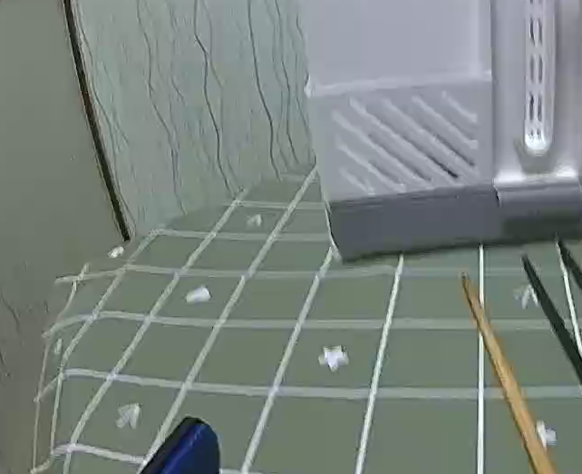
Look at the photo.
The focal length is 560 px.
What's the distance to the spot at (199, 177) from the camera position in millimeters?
885
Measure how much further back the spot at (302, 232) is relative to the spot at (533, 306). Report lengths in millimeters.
124
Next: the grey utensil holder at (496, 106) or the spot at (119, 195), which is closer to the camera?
grey utensil holder at (496, 106)
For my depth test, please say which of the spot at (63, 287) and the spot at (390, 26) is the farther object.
spot at (63, 287)
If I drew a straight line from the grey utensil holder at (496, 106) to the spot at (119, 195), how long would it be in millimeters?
778
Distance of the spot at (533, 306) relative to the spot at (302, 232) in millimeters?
175
